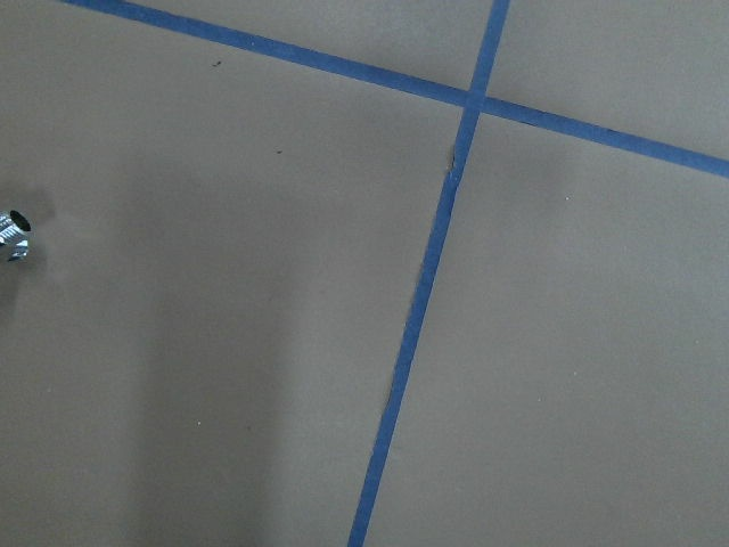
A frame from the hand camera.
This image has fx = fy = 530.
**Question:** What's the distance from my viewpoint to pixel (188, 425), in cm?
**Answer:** Approximately 34.3 cm

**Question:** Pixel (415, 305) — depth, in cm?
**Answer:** Approximately 34.0 cm

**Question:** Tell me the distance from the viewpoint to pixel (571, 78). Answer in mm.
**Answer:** Approximately 332 mm

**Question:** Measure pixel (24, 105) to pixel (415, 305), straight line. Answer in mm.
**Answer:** Approximately 274 mm

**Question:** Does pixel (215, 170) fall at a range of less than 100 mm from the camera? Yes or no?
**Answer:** No

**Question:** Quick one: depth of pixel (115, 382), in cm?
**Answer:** Approximately 34.0 cm

